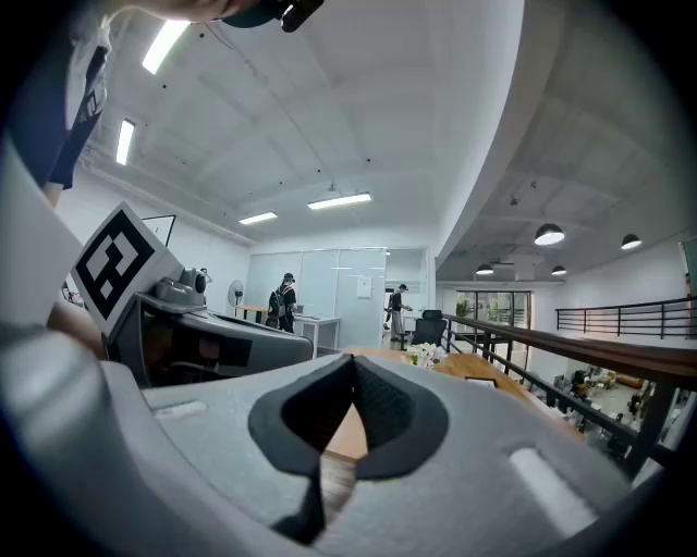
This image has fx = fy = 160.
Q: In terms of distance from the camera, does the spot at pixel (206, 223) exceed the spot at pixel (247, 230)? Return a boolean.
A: false
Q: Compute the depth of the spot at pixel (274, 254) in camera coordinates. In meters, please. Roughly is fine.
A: approx. 4.6m
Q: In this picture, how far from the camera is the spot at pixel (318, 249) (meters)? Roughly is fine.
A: approx. 4.2m
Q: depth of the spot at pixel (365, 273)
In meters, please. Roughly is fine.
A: approx. 3.7m
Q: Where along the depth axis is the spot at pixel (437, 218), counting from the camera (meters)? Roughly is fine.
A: approx. 3.4m
